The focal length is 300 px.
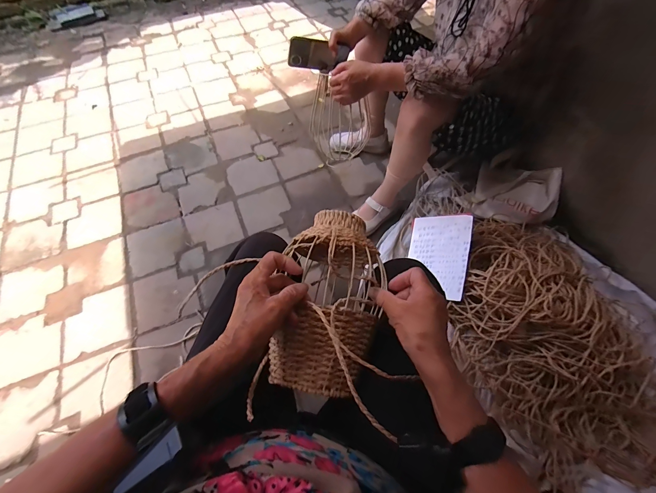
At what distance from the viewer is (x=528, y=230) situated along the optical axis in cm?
104.5

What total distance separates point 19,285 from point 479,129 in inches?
60.35

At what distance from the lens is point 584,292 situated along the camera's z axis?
82.6cm

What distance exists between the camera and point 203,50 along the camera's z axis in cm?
174.5

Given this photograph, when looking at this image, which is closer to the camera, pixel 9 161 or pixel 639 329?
pixel 639 329

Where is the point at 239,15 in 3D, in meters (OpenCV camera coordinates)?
(-0.603, -1.574, 2.021)

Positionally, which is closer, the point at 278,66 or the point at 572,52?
the point at 572,52

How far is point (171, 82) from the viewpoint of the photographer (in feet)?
5.23

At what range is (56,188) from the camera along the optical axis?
1228mm

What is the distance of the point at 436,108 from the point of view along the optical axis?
2.456 ft

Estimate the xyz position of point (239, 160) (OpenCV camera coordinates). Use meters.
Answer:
(-0.386, -0.375, 1.296)

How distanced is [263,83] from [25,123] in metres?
1.18

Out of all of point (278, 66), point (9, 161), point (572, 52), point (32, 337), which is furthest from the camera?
point (278, 66)

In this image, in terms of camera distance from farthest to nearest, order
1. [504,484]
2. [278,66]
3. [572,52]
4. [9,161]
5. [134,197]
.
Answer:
[278,66] > [9,161] > [134,197] > [572,52] > [504,484]

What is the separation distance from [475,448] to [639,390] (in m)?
0.84

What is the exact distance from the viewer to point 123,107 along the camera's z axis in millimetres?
1514

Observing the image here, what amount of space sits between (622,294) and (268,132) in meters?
1.46

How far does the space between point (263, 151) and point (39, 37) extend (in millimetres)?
1890

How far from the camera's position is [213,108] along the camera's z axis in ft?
4.85

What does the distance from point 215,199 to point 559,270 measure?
46.78 inches

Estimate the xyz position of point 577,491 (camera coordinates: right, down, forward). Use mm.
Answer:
(527, 517, 627)

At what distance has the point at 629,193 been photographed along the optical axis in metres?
0.88

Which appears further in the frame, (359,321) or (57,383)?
(57,383)
